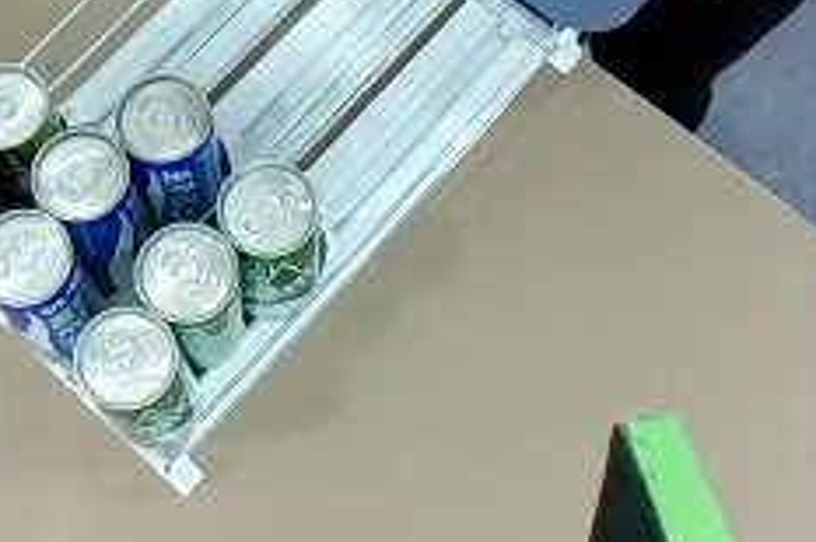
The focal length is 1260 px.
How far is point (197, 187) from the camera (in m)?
0.68
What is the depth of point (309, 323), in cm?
74.9
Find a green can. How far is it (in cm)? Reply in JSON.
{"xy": [271, 218], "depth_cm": 63.0}
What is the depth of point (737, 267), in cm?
74.5
